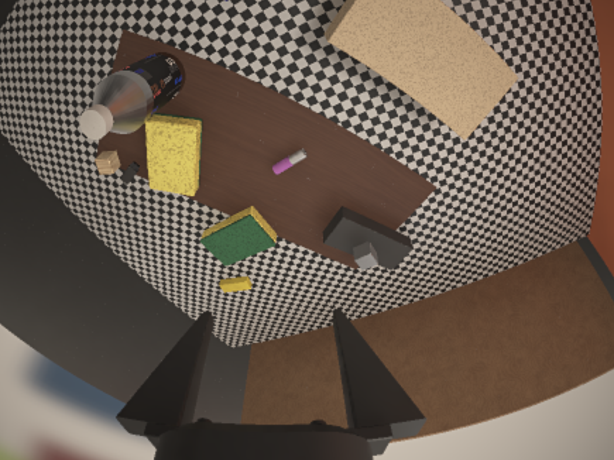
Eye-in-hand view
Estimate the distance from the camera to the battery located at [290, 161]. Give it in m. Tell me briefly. 0.417 metres from the camera.
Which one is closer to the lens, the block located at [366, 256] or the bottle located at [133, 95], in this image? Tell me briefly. Looks like the bottle.
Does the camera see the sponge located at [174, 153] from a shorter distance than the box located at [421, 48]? no
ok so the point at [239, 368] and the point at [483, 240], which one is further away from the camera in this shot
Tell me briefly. The point at [239, 368], it's more distant.
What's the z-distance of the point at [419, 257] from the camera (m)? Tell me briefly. The camera is 0.553 metres from the point at [419, 257].
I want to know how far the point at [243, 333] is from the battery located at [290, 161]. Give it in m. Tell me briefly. Roughly 0.498 metres.
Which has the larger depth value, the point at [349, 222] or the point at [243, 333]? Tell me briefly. That's the point at [243, 333].
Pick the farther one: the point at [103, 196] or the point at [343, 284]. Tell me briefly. the point at [343, 284]
